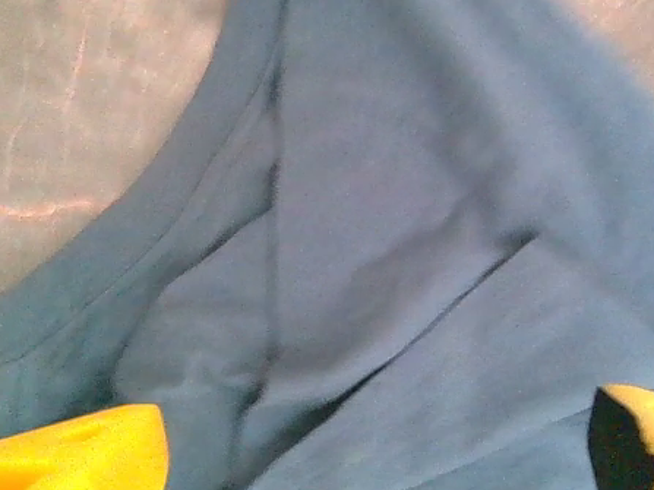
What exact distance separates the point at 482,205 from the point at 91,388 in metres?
0.158

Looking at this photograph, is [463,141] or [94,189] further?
[463,141]

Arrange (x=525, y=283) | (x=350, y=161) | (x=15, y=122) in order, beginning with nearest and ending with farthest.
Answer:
1. (x=15, y=122)
2. (x=350, y=161)
3. (x=525, y=283)

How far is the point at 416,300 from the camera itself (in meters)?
0.225

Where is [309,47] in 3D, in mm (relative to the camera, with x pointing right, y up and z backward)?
(-6, 74, -211)

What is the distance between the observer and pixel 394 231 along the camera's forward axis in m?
0.222

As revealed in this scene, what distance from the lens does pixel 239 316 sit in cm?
20.9

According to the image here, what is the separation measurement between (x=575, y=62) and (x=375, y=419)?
6.79 inches

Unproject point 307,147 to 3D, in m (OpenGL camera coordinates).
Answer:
(-0.007, 0.036, -0.212)

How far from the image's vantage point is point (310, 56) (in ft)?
0.691

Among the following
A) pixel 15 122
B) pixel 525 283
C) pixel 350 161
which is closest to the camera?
pixel 15 122

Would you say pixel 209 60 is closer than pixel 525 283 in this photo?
Yes

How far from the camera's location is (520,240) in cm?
23.6

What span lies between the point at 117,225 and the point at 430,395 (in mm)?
133

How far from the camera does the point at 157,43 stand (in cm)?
19.7

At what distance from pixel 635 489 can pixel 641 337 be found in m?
0.202

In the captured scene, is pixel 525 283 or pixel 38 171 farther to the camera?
pixel 525 283

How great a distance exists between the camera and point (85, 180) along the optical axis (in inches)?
7.65

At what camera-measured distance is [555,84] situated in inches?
9.35

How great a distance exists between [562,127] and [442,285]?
0.088 m

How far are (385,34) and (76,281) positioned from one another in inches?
5.59

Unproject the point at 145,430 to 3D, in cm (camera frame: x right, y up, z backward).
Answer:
(-2.7, -2.8, -9.1)

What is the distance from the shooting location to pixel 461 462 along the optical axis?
233 mm
